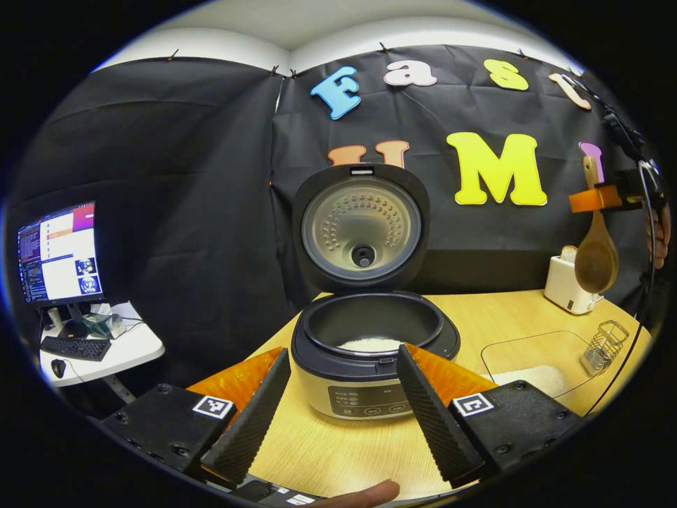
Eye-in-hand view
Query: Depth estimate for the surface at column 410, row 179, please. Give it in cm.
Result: 28
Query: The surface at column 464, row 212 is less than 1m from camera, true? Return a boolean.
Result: True
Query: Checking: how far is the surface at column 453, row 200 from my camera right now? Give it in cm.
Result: 62
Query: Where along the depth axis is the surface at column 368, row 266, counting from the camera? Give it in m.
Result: 0.36
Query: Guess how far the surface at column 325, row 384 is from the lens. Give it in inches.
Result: 7
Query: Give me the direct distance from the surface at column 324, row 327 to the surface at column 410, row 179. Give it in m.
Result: 0.27
